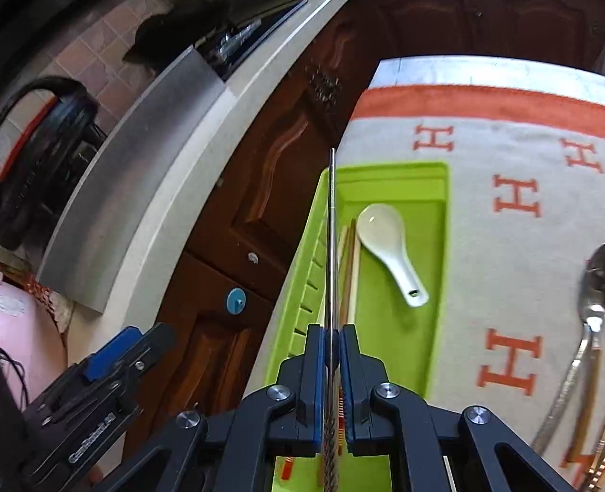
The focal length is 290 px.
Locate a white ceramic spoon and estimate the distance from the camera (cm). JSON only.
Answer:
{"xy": [391, 246], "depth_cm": 23.7}

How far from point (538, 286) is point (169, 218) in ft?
1.135

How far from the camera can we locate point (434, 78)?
0.341m

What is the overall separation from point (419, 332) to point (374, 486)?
0.129 metres

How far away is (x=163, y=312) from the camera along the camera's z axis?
0.303 m

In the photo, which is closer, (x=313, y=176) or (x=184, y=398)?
(x=184, y=398)

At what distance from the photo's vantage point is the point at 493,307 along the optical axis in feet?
0.611

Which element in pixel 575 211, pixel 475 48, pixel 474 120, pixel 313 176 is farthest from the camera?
pixel 475 48

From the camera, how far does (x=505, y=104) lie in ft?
0.863

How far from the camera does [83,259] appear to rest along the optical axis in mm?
245

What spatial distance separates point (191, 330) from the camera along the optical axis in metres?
0.339

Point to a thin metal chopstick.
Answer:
[331,231]

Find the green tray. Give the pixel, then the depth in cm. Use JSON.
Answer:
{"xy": [441, 269], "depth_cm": 22.0}

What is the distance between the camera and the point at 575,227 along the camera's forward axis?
0.172m

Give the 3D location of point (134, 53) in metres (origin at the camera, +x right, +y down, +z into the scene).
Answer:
(-0.369, -0.413, 0.446)

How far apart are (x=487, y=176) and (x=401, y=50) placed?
2.439ft

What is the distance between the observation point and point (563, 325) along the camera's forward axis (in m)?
0.149

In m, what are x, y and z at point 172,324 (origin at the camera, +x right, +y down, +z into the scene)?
(-0.156, 0.090, 0.314)

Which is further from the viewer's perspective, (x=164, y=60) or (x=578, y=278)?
(x=164, y=60)

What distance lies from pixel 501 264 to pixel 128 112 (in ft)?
1.360
